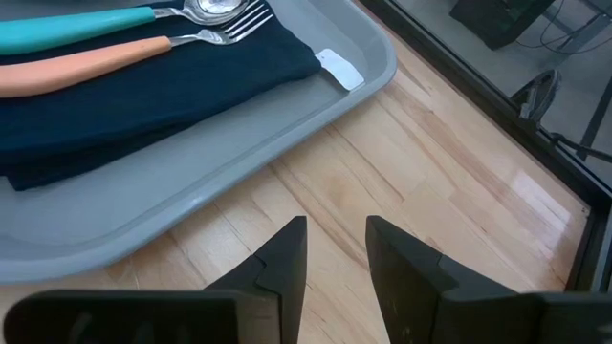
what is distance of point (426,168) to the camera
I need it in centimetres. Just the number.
27.0
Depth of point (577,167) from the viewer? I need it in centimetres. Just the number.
31.1
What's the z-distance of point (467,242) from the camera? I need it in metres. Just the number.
0.245
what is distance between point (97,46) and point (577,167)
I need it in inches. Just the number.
17.3
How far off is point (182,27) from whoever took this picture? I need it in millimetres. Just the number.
246
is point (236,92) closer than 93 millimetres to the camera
No.
